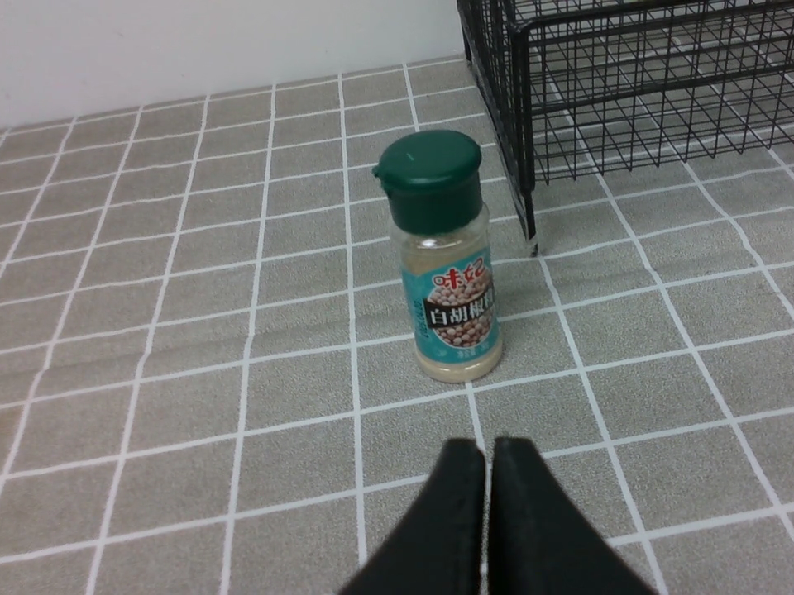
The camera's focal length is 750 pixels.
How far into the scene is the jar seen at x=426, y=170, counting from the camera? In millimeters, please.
about 252 mm
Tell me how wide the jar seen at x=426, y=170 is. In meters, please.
about 0.033 m
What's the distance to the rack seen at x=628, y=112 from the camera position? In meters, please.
about 0.467 m
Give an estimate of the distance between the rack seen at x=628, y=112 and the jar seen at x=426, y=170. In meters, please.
about 0.255 m
